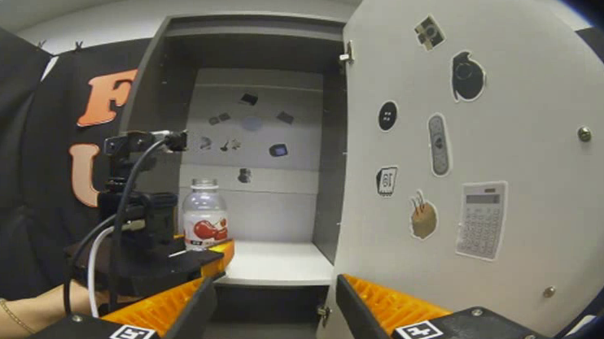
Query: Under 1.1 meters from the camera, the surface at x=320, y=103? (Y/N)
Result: Y
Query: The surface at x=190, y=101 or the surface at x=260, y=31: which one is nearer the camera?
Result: The surface at x=260, y=31
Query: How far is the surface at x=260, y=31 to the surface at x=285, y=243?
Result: 0.603 meters
